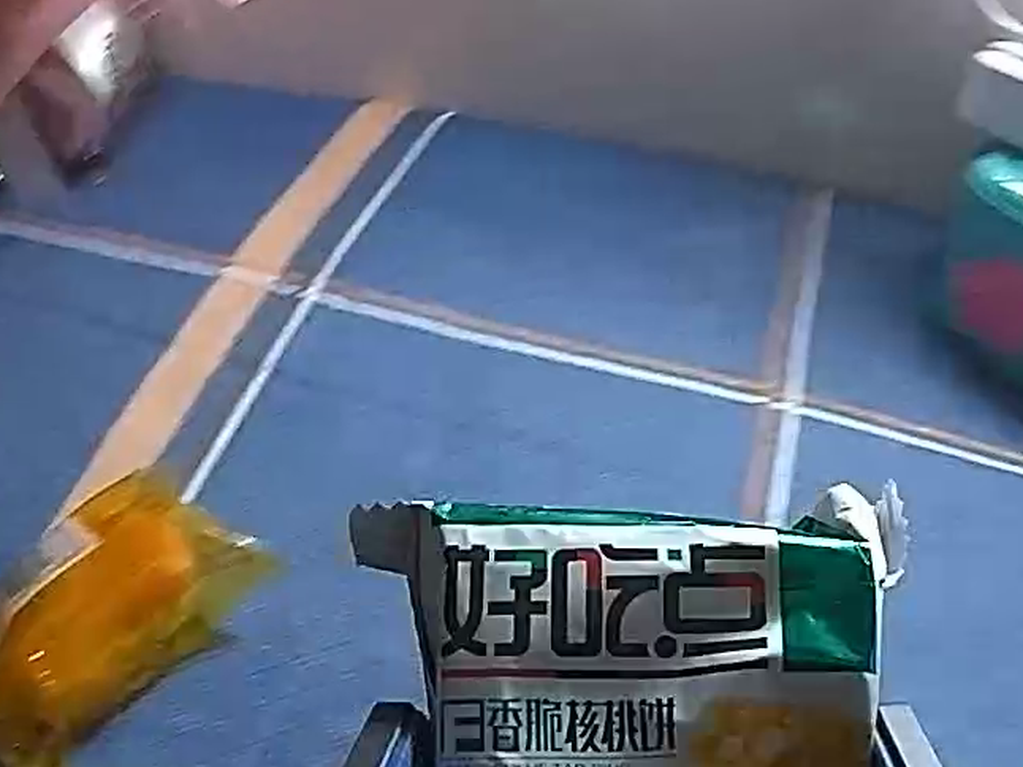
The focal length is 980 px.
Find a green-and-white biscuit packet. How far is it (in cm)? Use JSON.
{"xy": [646, 712], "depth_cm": 10.9}
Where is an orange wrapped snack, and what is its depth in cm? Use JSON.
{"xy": [92, 641], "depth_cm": 24.6}
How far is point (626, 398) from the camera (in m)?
0.371
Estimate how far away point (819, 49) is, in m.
0.424
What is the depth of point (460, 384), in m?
0.365
